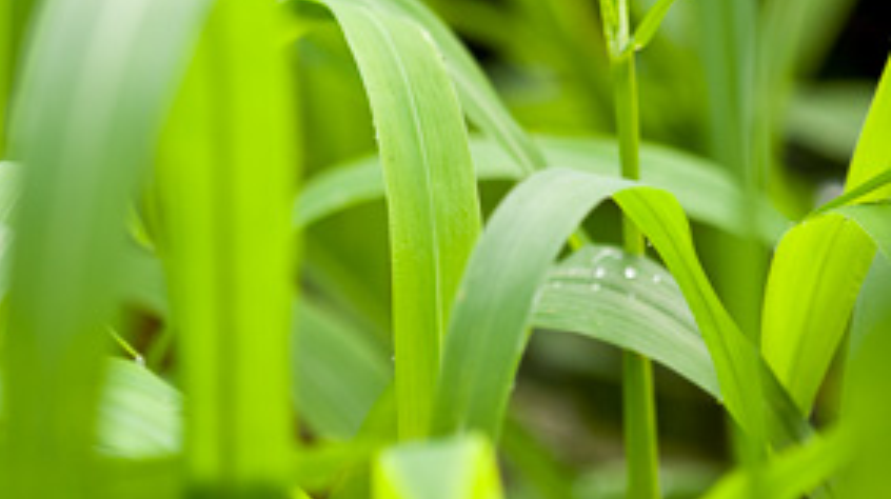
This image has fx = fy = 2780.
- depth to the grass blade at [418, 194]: 46.6 cm.
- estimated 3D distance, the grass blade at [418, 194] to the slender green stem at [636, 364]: 5.6 cm.
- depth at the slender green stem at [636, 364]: 49.2 cm.
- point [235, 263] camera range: 38.5 cm.
